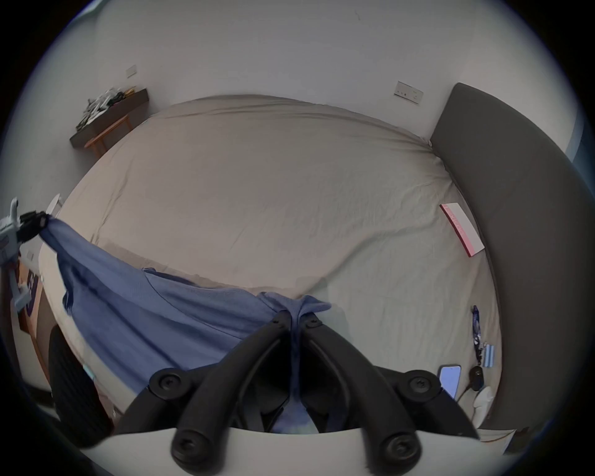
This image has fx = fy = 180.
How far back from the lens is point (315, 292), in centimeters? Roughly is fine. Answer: 30
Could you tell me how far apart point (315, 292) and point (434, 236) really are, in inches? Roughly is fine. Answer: 15
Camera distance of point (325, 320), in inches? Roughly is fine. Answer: 11
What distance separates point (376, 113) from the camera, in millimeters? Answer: 848
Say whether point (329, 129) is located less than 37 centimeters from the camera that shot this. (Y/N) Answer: N
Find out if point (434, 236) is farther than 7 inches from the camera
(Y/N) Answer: Y
